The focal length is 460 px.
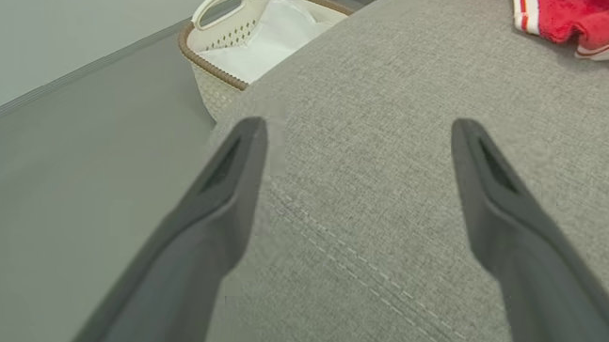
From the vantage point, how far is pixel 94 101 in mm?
692

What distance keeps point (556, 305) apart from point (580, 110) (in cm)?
20.5

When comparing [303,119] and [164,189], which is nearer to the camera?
[303,119]

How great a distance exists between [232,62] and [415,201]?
0.53 metres

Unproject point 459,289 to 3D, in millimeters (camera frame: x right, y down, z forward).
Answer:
(64, 48, 191)

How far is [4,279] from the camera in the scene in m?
0.51

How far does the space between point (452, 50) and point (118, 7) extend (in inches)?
23.14

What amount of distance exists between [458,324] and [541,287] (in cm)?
12.6

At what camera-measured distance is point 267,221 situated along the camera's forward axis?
0.744 feet

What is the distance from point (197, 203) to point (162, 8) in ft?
2.45

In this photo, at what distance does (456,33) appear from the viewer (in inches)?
11.13

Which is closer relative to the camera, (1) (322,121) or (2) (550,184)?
(2) (550,184)

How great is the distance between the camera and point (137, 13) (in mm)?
720

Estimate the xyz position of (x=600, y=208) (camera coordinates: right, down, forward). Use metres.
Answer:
(0.132, 0.017, 0.198)

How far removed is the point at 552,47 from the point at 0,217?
59.1cm

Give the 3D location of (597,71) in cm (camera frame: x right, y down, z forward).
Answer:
(17.0, -5.7, 24.8)

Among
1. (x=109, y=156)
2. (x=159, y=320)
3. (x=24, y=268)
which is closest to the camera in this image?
(x=159, y=320)

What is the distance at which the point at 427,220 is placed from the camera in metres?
0.21

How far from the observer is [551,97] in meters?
0.24

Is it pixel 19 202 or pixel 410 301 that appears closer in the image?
pixel 410 301

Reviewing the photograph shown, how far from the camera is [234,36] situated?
0.71 m

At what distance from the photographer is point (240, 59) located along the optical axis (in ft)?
2.28

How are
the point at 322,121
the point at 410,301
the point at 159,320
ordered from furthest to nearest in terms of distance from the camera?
the point at 322,121 > the point at 410,301 > the point at 159,320
